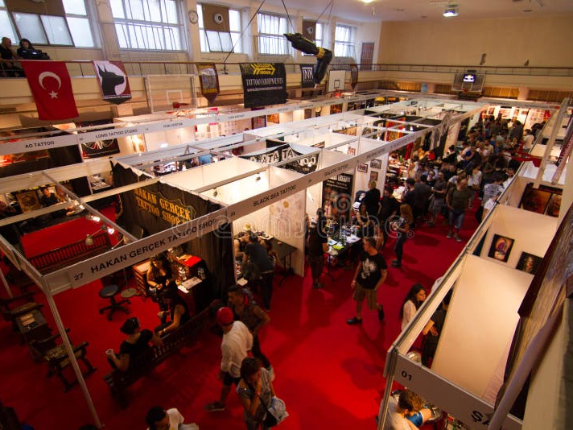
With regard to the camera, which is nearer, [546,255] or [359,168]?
[546,255]

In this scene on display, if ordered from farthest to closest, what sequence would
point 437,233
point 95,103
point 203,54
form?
point 203,54
point 95,103
point 437,233

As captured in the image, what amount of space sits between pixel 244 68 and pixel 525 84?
1299cm

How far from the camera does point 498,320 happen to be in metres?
3.02

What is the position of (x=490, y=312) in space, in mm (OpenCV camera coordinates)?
(1993, 947, 3044)

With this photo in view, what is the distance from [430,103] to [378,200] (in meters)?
8.85

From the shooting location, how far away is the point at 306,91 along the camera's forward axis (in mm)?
16108

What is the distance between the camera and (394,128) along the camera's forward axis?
7796mm

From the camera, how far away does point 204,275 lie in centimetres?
479

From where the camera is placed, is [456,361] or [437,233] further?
[437,233]

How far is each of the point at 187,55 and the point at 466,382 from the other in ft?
41.4

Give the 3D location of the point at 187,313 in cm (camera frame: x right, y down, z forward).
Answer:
(-134, 134, 433)

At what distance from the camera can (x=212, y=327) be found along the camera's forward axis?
4539 mm

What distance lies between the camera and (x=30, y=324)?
4141 millimetres

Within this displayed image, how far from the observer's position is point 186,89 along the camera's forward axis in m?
10.3

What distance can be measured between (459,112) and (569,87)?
20.6 feet

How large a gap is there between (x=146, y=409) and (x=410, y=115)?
11150 mm

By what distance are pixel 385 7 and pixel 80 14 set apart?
38.6 ft

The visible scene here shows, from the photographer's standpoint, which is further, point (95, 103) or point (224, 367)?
point (95, 103)

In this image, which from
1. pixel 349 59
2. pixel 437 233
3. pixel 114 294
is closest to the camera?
pixel 114 294

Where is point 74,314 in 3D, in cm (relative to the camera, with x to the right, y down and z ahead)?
(-331, 155, 502)

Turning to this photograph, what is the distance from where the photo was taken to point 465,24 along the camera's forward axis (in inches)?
666

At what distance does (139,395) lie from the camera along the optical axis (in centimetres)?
377
